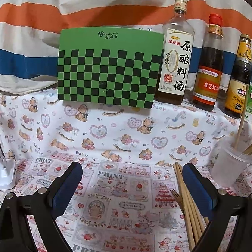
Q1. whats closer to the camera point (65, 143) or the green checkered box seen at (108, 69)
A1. The green checkered box seen at (108, 69).

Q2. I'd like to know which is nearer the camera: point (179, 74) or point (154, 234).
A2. Point (154, 234).

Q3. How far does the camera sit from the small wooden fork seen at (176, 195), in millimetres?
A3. Around 220 millimetres.

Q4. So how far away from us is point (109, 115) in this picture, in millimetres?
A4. Around 253 millimetres.

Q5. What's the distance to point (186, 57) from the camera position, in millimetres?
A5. Around 223 millimetres.

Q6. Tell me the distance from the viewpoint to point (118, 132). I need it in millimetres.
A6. Around 271 millimetres.

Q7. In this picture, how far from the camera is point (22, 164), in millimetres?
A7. Around 257 millimetres.

